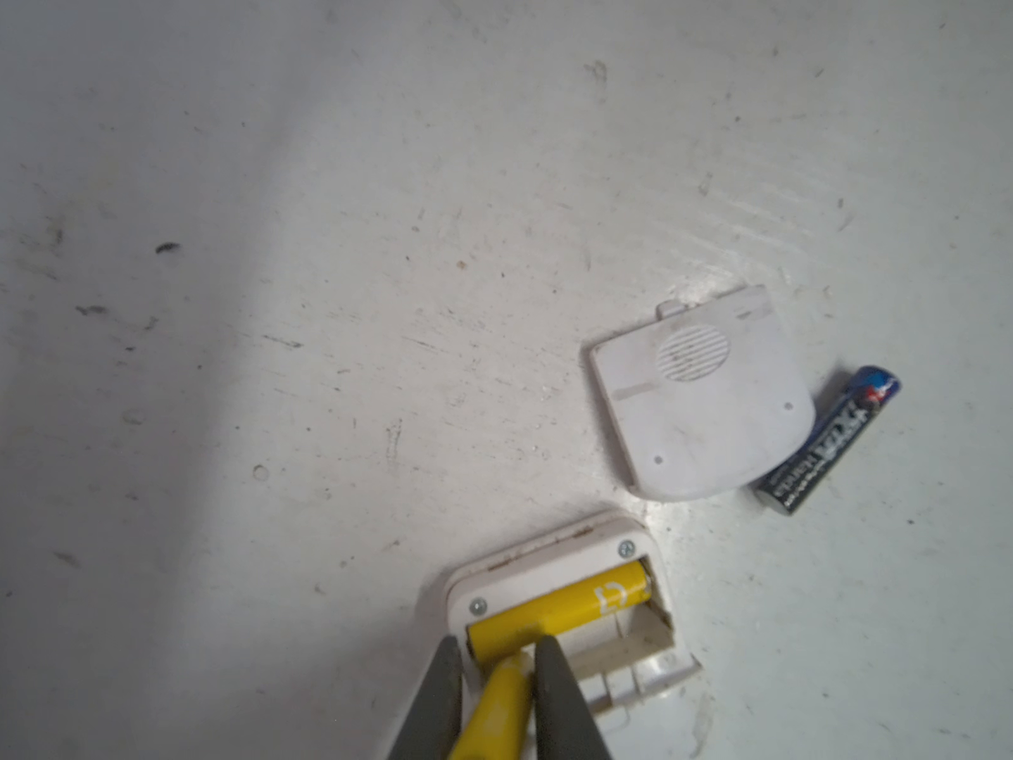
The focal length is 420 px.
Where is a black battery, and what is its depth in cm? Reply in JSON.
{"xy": [827, 447], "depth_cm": 10.6}
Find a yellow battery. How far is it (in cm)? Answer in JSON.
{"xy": [495, 703], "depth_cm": 7.2}
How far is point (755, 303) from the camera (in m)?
0.107
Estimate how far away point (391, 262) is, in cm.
10.1
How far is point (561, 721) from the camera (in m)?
0.067
